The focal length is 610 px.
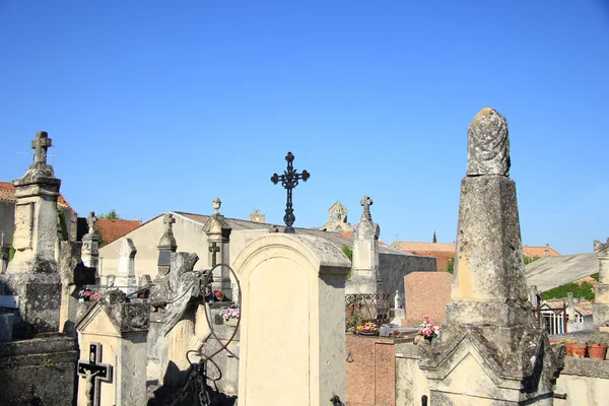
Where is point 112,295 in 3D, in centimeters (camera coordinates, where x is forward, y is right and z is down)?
(750, -235, 114)

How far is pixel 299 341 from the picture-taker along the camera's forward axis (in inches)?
224

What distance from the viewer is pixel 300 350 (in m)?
5.68

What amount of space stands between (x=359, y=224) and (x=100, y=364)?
445 inches

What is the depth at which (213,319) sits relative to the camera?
1168 cm

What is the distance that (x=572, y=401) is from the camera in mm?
7430

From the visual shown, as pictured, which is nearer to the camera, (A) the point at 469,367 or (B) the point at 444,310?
(A) the point at 469,367

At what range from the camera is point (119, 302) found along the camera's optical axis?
7.49 meters

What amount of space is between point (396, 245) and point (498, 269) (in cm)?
7090

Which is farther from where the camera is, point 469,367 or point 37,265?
point 37,265

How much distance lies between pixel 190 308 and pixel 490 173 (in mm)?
5534

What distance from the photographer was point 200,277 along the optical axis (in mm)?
9805

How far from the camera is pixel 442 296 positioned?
14.1 metres

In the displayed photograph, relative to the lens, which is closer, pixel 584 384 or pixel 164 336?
pixel 584 384

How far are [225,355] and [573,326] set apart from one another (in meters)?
9.54

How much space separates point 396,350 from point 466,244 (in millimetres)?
3282

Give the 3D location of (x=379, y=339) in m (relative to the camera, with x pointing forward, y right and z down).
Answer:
(9.12, 1.11, 2.03)

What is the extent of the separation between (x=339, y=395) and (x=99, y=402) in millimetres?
3243

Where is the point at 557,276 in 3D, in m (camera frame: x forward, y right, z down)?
(30.81, 12.74, 3.70)

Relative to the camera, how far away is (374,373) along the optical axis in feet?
29.7

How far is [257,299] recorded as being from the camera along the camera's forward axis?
6098mm

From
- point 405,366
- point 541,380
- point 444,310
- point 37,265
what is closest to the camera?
point 541,380

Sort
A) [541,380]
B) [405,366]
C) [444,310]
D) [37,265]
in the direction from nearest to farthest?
[541,380] → [37,265] → [405,366] → [444,310]
